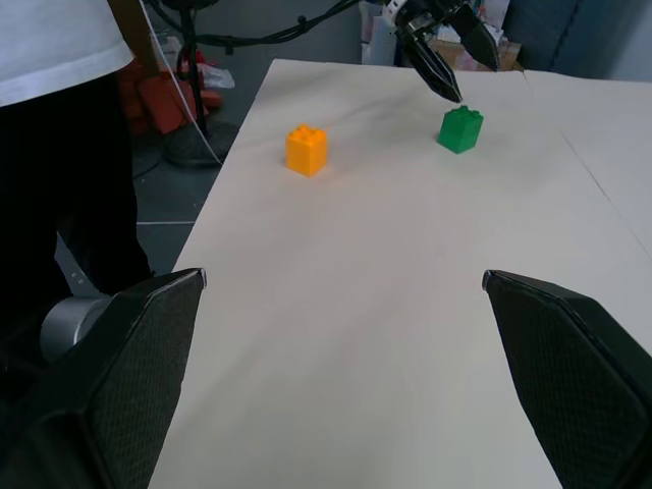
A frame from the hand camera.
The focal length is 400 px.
What depth would a depth sensor at the camera report for pixel 485,286?
[A] 43 mm
[B] 101 mm
[C] 155 mm
[D] 66 mm
B
how far is it pixel 92,76 to pixel 162,369
[A] 485 mm
[B] 707 mm
A
How much distance separates the camera from pixel 480,161?
[A] 250 mm
[B] 427 mm
[C] 147 mm
B
Does pixel 162,369 appear deeper in the image than pixel 92,76?
[A] No
[B] Yes
A
Pixel 590,304 — depth?
[A] 72 mm
[B] 131 mm
A
Could you work out the distance between pixel 490,286 and pixel 480,161?
[A] 85 mm
[B] 366 mm
[C] 761 mm
[D] 176 mm
B
So how far away from us is pixel 490,286 in this picture?
[A] 215 mm
[B] 45 mm
[C] 98 mm
[D] 21 mm
C
At what distance from the camera does pixel 265,98 appear?
[A] 526 mm
[B] 948 mm
A
